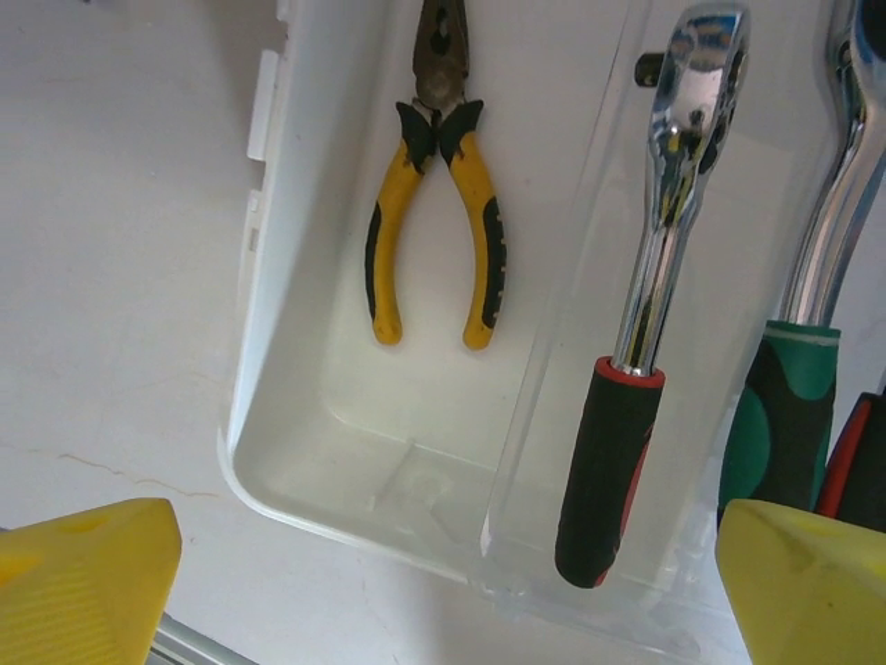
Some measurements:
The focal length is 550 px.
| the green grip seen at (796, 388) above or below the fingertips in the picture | Above. |
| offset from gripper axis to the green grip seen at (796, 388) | 84 mm right / 2 mm up. |
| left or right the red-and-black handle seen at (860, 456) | Right. |
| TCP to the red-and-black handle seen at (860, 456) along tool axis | 37 mm. |
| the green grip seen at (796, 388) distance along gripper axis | 42 mm. |
